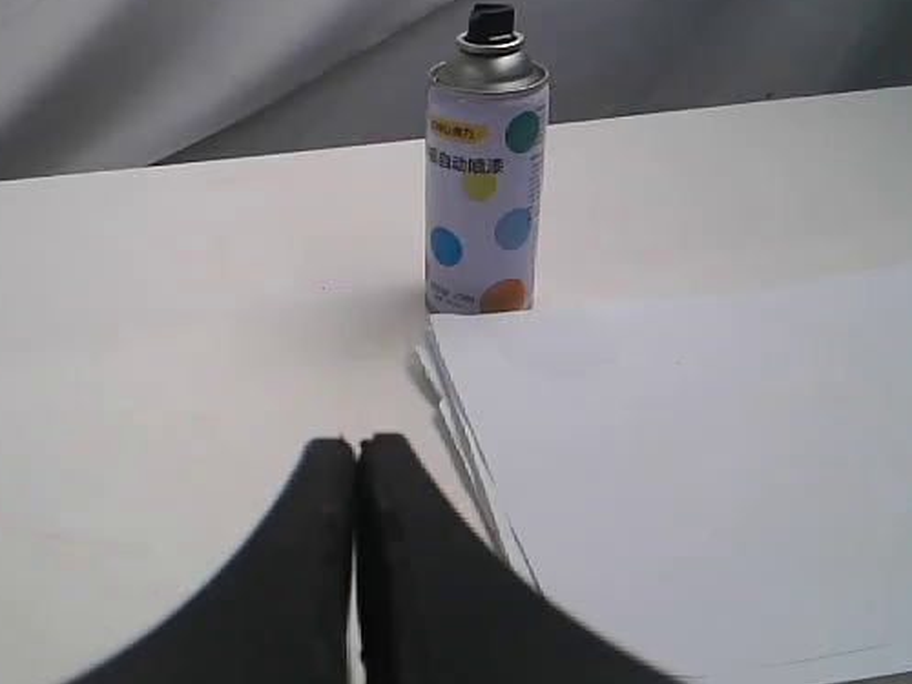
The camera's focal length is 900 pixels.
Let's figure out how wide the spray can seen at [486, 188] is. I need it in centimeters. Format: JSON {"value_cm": 5.7}
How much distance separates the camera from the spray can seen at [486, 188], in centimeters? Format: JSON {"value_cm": 43.5}
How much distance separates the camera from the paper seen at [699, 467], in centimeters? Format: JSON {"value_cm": 37.3}
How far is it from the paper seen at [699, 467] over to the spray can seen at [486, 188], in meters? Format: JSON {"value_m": 0.158}
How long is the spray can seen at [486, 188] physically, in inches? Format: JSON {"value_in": 6.0}
